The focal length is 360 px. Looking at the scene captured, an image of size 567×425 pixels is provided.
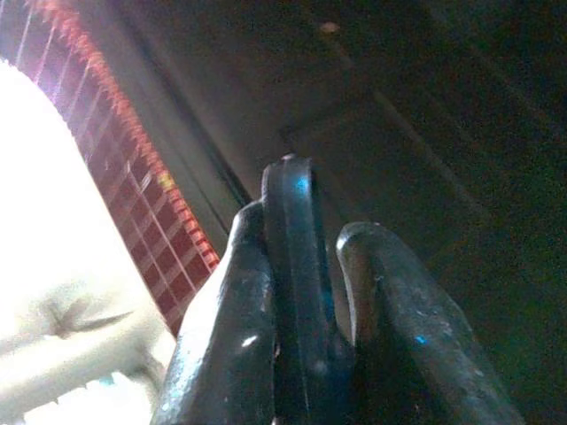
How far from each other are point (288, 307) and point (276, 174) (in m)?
0.029

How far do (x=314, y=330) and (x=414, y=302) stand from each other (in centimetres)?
1.8

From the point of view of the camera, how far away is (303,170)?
0.079m

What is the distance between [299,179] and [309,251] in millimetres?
16

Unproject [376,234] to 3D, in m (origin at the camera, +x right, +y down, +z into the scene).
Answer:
(0.021, 0.005, 0.083)

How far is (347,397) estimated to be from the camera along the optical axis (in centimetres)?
6.5

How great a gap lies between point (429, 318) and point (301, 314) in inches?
0.87

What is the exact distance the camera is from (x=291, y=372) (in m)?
0.066

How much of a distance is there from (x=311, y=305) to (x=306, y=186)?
0.026 meters

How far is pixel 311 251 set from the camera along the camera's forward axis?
0.238ft

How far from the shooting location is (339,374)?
0.065 m

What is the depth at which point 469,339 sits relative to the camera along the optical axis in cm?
6.0

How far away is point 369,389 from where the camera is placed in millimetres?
64

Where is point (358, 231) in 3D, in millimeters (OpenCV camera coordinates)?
(17, 5, 85)

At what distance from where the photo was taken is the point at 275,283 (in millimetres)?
72

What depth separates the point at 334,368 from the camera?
6.5 cm

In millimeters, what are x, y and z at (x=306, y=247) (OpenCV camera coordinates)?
(4, 7, 74)
